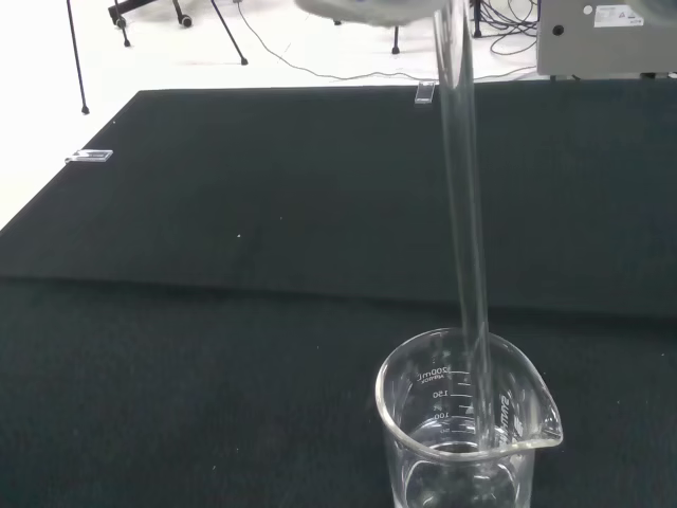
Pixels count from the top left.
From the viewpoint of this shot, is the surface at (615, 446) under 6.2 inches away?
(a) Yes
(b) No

b

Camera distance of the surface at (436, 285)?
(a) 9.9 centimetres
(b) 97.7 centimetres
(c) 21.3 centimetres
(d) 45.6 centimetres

d

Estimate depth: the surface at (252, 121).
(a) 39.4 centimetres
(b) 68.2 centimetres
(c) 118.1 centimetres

b

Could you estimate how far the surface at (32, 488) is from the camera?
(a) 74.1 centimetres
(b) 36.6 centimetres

b

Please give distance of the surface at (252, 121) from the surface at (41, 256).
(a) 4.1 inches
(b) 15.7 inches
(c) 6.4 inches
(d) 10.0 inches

d

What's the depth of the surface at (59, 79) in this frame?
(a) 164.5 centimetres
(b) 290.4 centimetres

b

